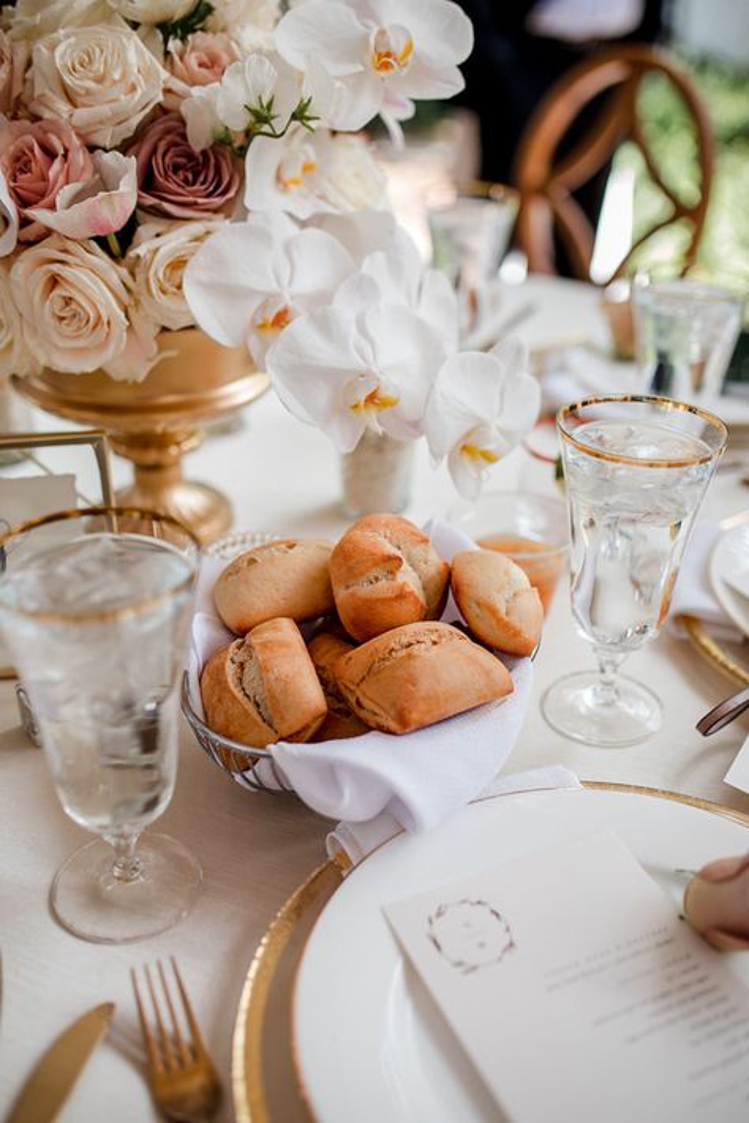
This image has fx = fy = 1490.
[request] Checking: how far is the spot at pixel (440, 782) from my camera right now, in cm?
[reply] about 67.2 cm
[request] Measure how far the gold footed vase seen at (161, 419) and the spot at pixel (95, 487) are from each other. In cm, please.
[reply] about 7.0 cm
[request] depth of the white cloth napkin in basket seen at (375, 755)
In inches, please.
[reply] about 26.4 in
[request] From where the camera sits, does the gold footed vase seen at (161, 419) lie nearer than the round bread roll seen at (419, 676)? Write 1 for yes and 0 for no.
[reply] 0
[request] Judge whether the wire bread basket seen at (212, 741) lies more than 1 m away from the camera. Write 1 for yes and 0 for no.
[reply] 0
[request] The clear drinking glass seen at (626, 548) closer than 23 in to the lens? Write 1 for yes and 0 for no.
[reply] 0
